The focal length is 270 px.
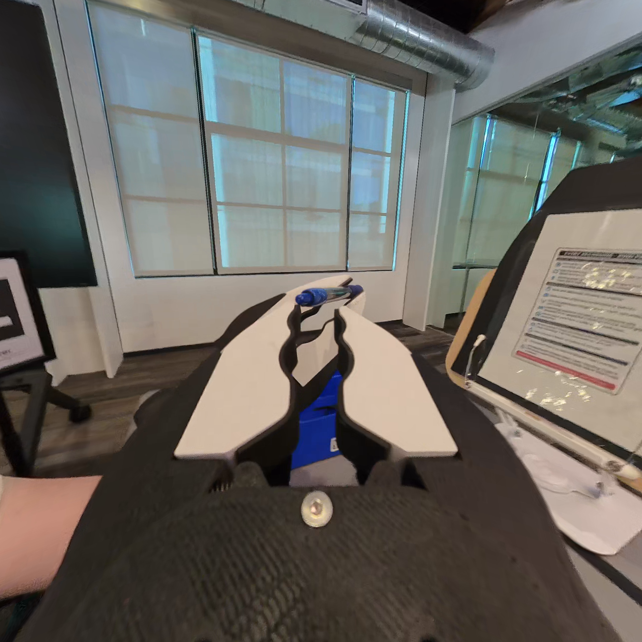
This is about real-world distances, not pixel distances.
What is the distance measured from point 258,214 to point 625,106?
4.834m

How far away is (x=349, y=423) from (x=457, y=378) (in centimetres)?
50.6

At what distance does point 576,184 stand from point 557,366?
32.0cm

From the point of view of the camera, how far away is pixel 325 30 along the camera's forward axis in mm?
2062

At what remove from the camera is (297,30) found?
2.430 meters

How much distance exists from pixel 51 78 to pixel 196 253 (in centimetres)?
173.9

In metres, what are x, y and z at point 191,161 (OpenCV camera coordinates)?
(-1.194, -1.465, 2.476)

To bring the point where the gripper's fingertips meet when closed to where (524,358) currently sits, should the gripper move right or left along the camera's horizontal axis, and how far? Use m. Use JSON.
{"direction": "right", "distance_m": 0.319}

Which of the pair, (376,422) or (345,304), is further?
(345,304)

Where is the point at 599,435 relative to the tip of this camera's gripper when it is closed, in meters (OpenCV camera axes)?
(0.340, 0.146, 0.183)

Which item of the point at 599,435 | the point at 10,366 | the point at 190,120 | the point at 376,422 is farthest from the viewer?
the point at 190,120

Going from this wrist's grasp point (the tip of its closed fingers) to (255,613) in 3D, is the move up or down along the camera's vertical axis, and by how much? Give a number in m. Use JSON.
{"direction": "down", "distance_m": 0.049}

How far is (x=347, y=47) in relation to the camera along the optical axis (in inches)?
104.72

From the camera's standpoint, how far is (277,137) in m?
2.709

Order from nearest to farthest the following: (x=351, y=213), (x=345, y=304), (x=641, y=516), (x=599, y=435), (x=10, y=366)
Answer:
(x=345, y=304) → (x=599, y=435) → (x=641, y=516) → (x=10, y=366) → (x=351, y=213)

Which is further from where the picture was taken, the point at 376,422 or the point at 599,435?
the point at 599,435

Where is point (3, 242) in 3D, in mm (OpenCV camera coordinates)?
(-1206, -296, 1022)

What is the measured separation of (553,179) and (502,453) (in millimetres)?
6406

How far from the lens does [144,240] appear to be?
248.2cm

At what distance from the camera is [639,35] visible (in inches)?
68.59

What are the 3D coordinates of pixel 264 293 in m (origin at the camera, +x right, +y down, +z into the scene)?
(-0.621, -0.302, 2.987)

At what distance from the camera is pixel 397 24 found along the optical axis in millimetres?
2121

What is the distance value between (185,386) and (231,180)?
3038 mm

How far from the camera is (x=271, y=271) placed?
3.012 metres

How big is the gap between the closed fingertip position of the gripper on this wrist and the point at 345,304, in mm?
79

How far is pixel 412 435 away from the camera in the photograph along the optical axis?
6.7cm
